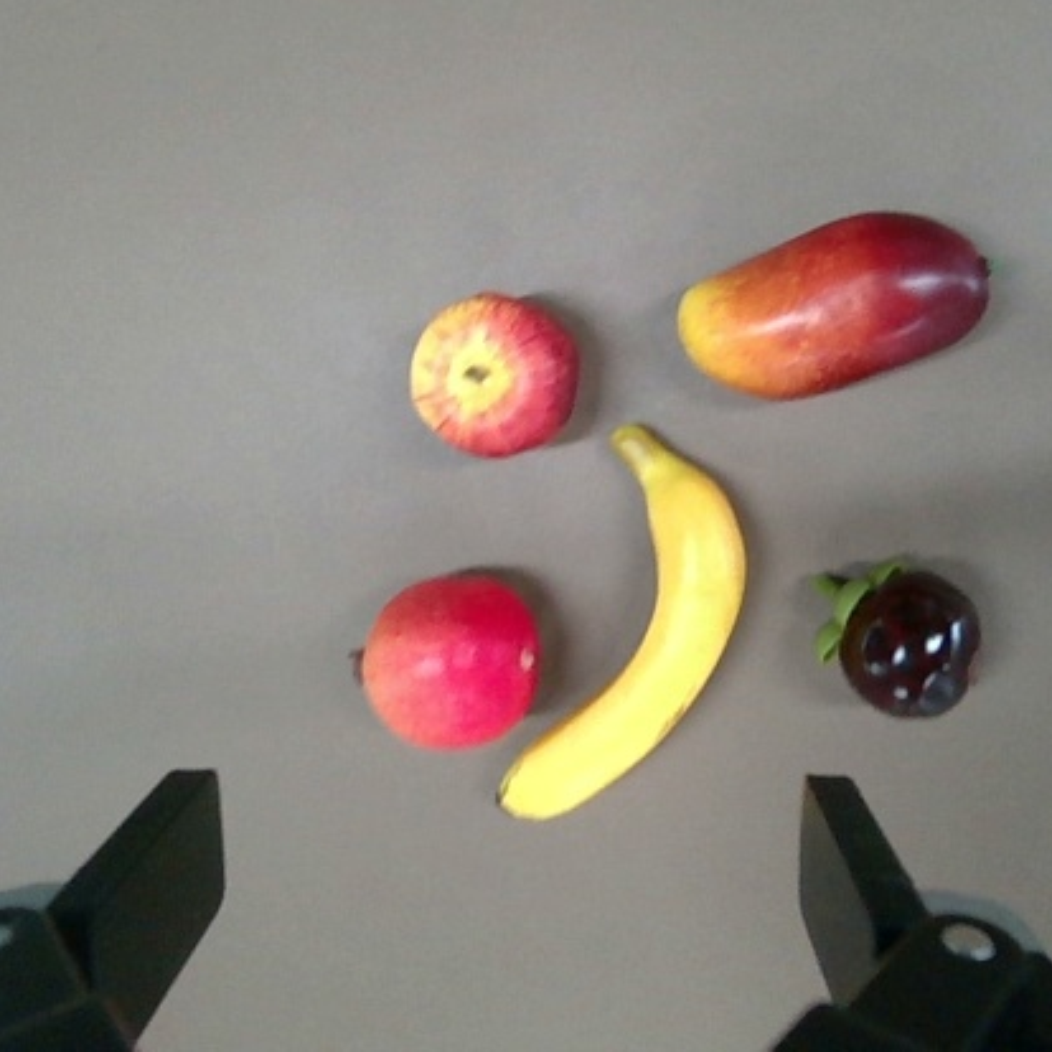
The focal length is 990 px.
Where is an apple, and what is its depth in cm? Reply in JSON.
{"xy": [494, 359], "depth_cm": 40.1}
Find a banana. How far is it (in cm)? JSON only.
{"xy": [623, 722], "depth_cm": 43.5}
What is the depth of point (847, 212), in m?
0.427
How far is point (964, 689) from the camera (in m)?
0.396
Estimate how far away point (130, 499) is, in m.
0.515
